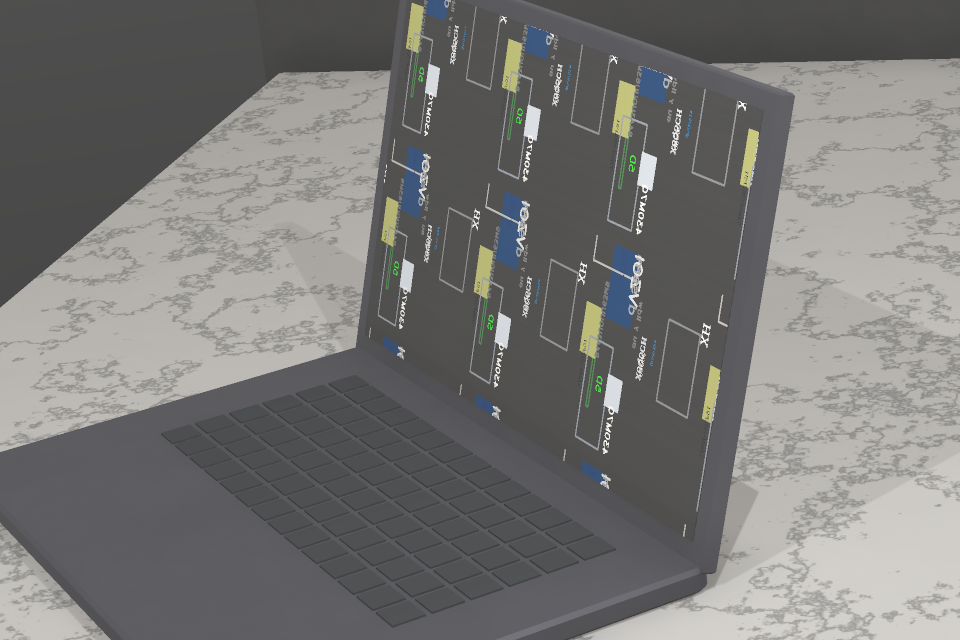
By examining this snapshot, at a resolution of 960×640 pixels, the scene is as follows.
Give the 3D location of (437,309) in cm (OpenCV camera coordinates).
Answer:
(-2.2, -0.5, 131.0)

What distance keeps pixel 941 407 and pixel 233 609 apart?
14.81 inches

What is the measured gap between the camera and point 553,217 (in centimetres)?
121.1

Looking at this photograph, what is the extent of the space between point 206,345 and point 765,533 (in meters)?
0.414

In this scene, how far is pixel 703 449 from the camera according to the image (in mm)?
1103

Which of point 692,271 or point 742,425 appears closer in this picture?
point 692,271

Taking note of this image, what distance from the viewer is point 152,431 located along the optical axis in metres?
1.310

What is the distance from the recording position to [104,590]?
3.760 ft

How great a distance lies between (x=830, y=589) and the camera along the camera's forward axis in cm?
110.2

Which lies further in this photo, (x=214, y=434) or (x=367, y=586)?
(x=214, y=434)

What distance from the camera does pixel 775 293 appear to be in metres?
1.432

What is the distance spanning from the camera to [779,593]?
3.619 ft

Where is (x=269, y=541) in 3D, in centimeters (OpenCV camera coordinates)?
(-9.7, 10.2, 117.5)

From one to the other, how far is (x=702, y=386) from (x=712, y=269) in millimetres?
51

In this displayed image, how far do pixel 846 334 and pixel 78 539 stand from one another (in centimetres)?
42.8

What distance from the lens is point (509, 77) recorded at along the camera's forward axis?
1.246 m

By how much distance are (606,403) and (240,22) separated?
13.457 feet

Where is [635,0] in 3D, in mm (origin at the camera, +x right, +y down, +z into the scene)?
(113, -233, 1870)

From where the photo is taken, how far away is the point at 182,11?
5323 millimetres

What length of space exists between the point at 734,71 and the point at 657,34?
0.067 meters
